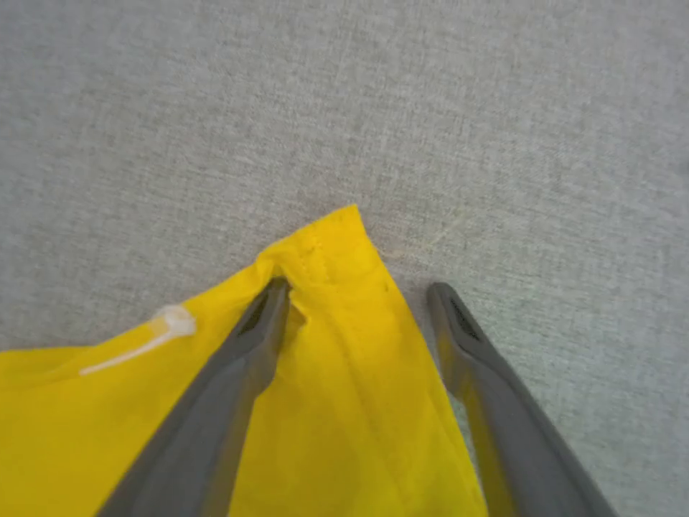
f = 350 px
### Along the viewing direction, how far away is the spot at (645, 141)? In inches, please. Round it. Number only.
4

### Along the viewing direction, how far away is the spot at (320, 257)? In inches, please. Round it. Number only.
4

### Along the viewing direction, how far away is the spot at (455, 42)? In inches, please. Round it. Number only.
4

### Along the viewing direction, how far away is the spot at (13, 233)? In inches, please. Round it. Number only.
4

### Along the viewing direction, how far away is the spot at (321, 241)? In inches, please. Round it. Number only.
4

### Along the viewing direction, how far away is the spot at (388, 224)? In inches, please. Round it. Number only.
4

